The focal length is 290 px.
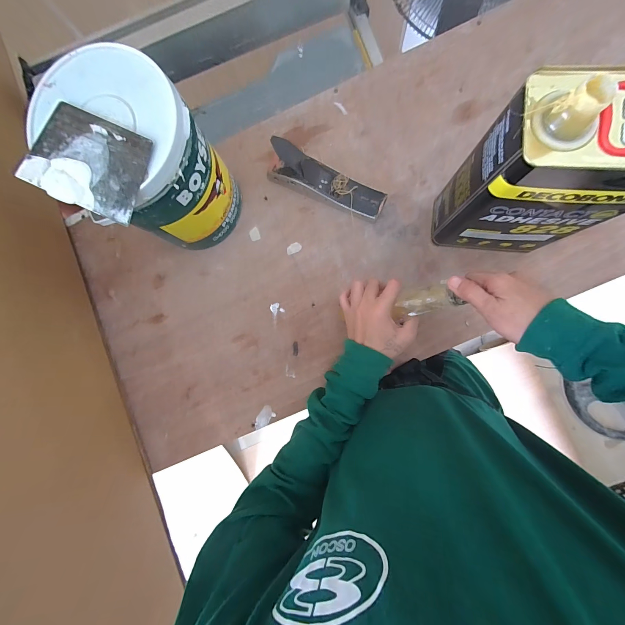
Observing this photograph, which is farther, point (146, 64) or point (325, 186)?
point (325, 186)

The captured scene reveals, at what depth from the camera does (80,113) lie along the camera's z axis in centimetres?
31.1

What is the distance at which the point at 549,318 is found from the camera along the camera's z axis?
0.275 m

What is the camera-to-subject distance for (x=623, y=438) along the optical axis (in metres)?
1.223

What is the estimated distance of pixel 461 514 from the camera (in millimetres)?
200

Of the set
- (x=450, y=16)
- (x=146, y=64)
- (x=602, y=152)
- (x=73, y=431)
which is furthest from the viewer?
(x=450, y=16)

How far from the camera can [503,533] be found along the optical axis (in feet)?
0.596

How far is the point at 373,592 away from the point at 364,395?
0.229m

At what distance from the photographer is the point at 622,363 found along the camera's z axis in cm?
23.3

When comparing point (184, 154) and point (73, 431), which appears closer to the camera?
point (184, 154)

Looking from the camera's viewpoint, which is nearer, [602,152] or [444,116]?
[602,152]

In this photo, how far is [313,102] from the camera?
0.515 metres

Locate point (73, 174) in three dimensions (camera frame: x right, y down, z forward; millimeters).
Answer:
(-253, -147, 306)

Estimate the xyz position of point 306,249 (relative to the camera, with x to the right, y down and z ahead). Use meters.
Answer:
(-0.011, -0.110, 0.504)

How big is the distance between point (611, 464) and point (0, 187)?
6.949 feet

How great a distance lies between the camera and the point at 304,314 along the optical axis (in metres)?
0.499

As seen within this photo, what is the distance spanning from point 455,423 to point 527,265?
327 millimetres

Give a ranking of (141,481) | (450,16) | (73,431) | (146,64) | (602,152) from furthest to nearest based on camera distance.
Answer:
(450,16) → (141,481) → (73,431) → (146,64) → (602,152)

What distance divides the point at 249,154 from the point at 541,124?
0.428 m

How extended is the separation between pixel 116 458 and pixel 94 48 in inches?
20.78

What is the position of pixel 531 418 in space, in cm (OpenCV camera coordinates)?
(89.5, 43.2, 117.9)

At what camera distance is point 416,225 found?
0.491m

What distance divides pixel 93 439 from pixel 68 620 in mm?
194
